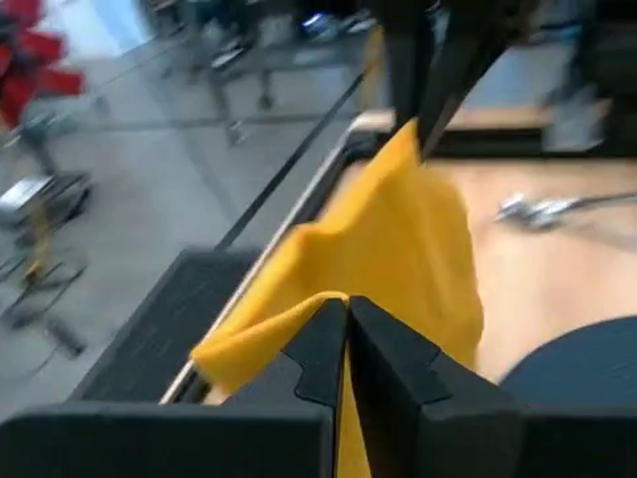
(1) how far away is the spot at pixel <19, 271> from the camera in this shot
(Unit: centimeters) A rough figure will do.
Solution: 214 cm
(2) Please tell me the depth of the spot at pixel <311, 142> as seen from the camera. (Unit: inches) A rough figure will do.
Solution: 105 in
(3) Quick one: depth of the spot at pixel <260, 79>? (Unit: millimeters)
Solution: 3284 mm
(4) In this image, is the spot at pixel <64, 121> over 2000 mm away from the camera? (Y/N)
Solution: Y
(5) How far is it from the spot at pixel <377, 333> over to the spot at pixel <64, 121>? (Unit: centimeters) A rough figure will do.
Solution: 476 cm
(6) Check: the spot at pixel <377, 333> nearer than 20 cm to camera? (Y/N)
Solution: Y
